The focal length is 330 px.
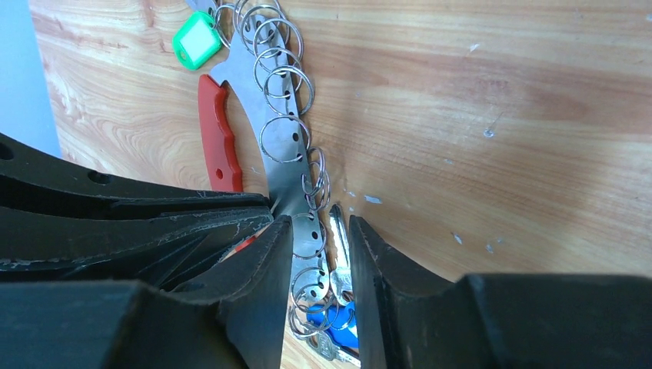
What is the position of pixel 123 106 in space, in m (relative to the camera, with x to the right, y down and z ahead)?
(-0.180, -0.069, 0.295)

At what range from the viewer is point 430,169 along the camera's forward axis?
0.403 ft

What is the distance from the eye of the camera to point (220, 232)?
162mm

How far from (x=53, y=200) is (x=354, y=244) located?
11.4cm

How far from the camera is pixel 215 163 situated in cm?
20.6

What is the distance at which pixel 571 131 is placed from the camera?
93 millimetres

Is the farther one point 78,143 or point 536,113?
point 78,143

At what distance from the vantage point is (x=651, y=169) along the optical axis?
0.276 feet

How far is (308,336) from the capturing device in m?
0.191

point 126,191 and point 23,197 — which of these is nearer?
point 23,197

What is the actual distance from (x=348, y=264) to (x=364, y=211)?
0.031 meters

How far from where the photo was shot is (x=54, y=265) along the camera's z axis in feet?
0.344

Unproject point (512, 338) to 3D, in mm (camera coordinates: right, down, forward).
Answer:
(18, 14, 30)

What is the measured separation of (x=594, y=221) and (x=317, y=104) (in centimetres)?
10.9

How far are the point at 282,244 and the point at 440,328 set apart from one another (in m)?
0.078

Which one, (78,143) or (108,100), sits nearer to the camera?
(108,100)

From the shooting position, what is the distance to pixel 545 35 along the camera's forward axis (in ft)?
0.300

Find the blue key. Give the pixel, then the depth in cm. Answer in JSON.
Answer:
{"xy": [338, 318], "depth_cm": 17.1}
